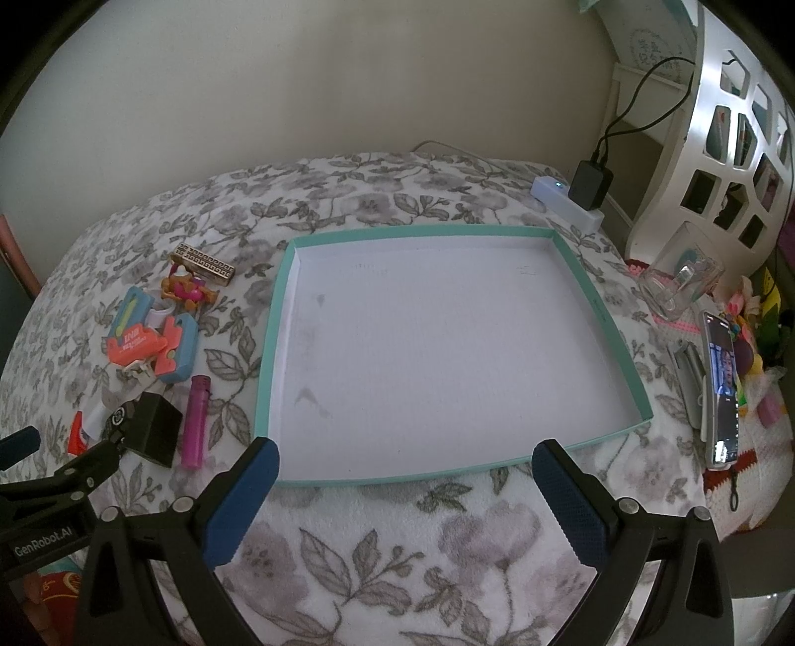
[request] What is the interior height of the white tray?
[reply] 2.2 centimetres
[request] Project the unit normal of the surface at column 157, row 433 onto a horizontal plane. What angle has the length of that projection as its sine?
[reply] 88 degrees
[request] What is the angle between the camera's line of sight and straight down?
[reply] 37 degrees
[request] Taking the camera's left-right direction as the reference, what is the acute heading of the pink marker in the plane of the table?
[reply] 82 degrees
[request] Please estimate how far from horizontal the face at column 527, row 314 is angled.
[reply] 0 degrees
